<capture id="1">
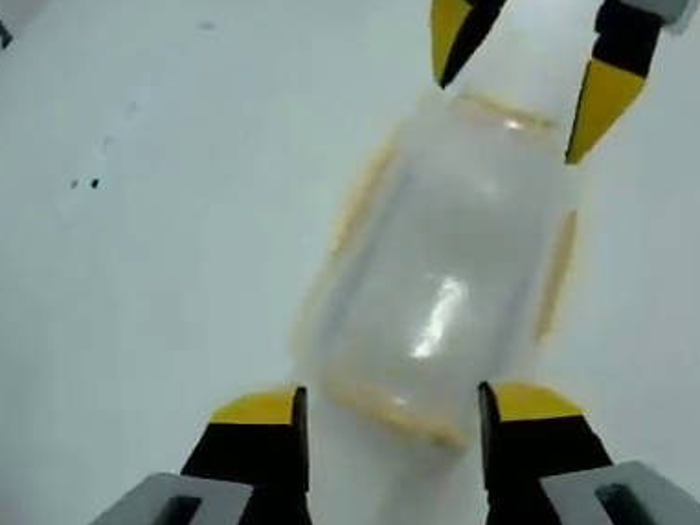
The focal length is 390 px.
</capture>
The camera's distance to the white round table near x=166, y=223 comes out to 28.5 centimeters.
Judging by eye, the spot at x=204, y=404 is 24.2 centimeters from the camera.
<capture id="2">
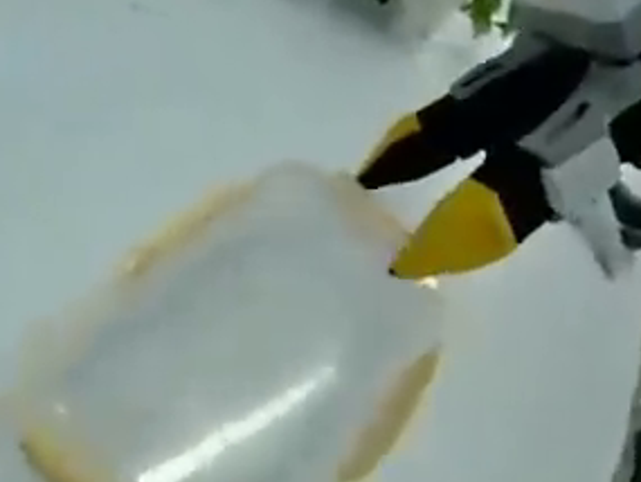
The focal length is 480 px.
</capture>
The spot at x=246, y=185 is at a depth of 30.1 centimeters.
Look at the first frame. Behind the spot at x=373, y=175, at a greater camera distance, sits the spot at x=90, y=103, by 7.3 centimeters.
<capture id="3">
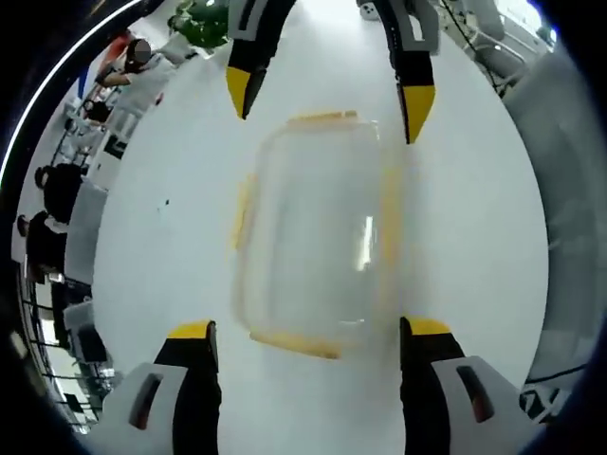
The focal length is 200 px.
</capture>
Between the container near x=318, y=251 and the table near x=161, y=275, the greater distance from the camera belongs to the table.
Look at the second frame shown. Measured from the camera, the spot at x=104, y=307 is 21.1 centimeters away.
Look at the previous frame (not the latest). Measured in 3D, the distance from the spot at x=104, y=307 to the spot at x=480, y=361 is 25.1 centimeters.
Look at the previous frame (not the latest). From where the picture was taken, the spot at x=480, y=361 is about 32.1 centimeters away.
